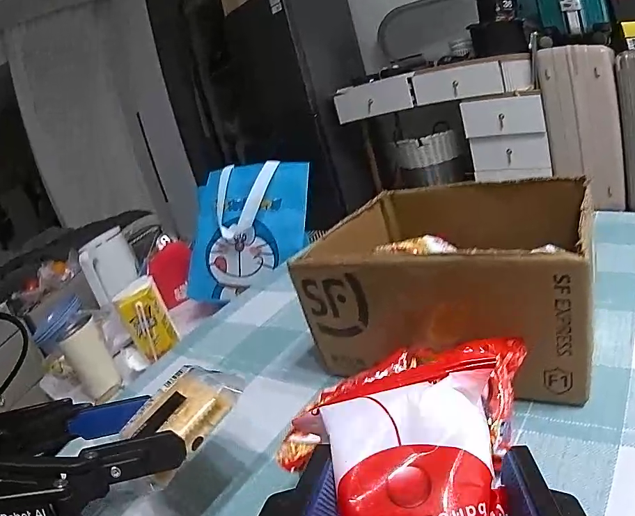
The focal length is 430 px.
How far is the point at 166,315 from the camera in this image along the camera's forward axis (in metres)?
0.720

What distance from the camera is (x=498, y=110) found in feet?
5.543

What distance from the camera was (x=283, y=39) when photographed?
2.113 m

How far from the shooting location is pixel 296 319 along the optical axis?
0.486m

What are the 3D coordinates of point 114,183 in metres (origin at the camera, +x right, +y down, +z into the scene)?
(-1.681, -0.675, 3.205)

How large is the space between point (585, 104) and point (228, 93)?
80.16 inches

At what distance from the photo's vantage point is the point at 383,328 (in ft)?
0.920

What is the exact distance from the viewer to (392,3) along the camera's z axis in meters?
2.163

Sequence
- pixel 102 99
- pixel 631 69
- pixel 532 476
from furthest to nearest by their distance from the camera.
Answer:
pixel 102 99 → pixel 631 69 → pixel 532 476

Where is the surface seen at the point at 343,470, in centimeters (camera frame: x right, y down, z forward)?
(0.5, 5.6, 10.4)

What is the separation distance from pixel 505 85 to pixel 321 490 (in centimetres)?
191.9

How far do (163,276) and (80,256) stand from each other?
0.828ft

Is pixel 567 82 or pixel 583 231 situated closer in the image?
pixel 583 231

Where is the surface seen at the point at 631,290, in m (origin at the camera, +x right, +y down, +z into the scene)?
(0.278, 0.017, 0.310)

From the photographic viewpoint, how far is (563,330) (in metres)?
0.202

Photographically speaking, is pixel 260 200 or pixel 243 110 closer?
pixel 260 200

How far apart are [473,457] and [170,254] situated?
3.113ft

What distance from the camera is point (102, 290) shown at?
1.008 meters

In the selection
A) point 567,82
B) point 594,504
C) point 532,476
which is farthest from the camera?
point 567,82

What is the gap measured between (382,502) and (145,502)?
0.280 meters

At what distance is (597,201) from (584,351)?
1.712 meters

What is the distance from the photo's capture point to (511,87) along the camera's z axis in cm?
163.1

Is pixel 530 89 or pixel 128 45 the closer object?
pixel 530 89
